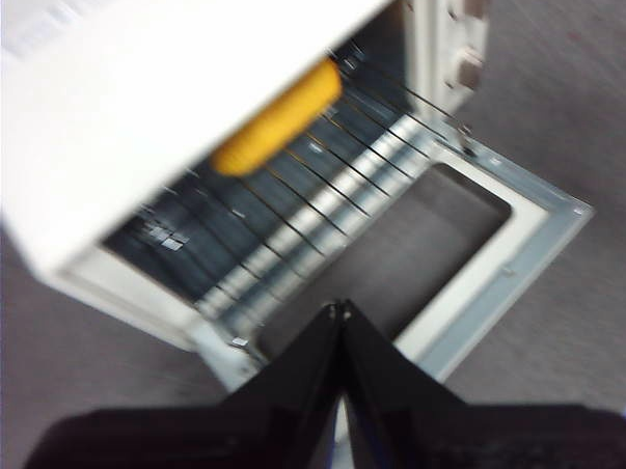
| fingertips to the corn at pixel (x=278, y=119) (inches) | 10.2 |
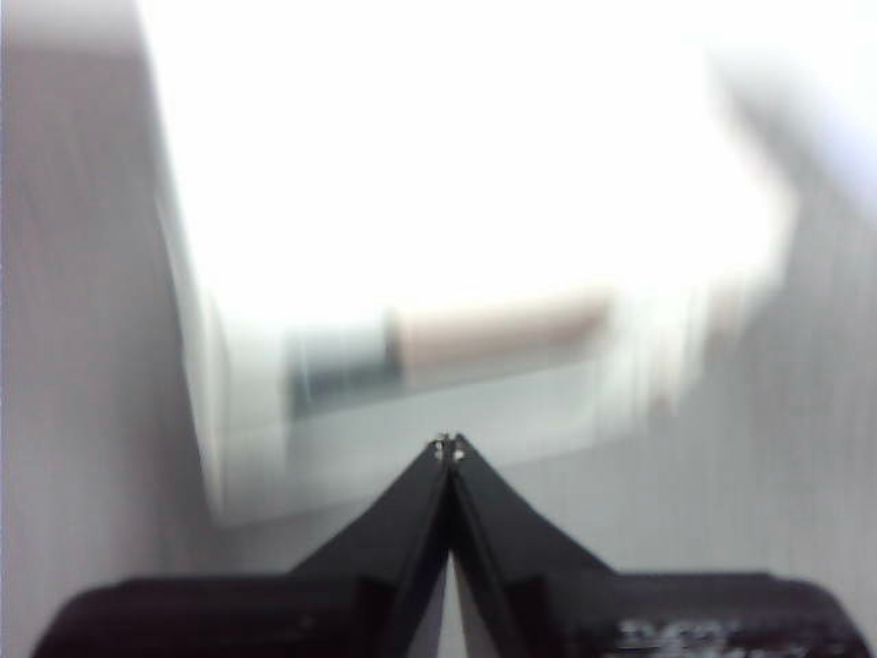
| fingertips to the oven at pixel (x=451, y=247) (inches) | 8.0 |
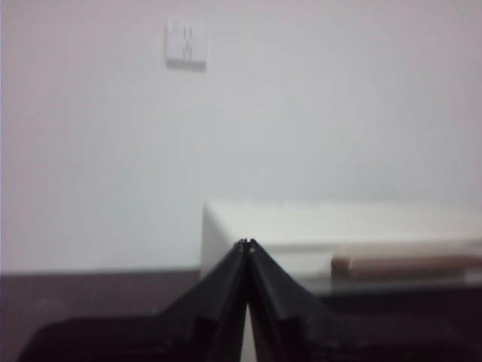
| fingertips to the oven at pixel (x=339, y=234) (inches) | 7.8 |
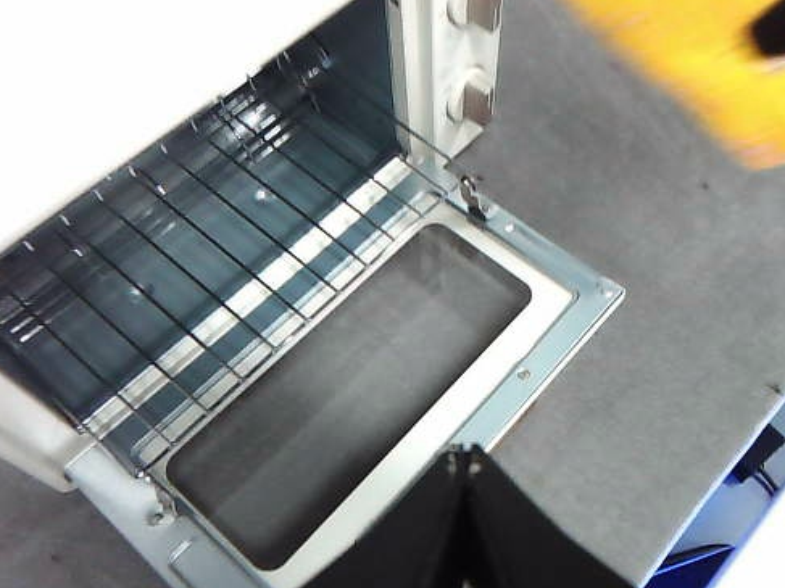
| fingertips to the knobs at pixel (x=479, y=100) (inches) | 15.1 |
